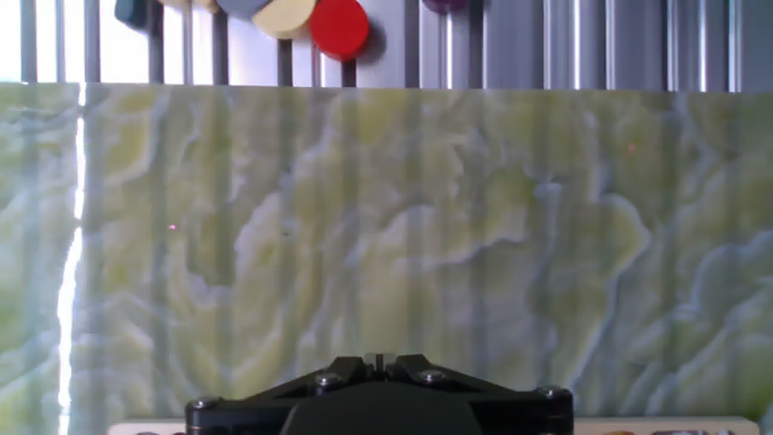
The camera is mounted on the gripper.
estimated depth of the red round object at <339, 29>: 0.328 m.
